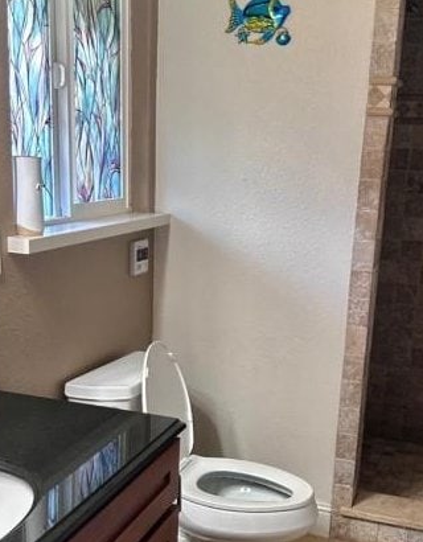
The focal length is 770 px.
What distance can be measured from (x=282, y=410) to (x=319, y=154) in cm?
100

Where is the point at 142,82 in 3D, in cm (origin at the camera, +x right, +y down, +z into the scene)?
(-26, -71, 299)

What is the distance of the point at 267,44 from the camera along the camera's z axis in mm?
2872

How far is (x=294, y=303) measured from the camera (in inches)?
117

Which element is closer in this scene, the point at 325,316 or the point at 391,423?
the point at 325,316

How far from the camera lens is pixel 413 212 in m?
3.83

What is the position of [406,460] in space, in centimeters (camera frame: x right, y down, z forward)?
(94, 91, 368)

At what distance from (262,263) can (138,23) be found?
100 cm

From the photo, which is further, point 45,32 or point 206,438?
point 206,438

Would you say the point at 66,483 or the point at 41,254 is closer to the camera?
the point at 66,483

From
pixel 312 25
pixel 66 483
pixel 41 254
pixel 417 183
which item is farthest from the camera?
pixel 417 183

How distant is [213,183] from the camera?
3021 millimetres

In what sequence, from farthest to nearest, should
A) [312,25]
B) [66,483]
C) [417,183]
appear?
[417,183]
[312,25]
[66,483]

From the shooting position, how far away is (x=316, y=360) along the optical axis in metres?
2.97

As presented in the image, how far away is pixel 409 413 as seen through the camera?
3.94 metres

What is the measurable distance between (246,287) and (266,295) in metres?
0.09

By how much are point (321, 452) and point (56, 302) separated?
4.11 feet

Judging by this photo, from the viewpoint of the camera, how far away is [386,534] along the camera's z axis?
296 cm

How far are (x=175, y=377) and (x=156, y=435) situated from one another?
104 centimetres

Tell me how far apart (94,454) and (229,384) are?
1522 millimetres

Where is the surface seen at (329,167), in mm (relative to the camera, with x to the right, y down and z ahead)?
(429, -373, 2855)

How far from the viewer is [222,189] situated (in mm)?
3012

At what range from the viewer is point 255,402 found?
309cm
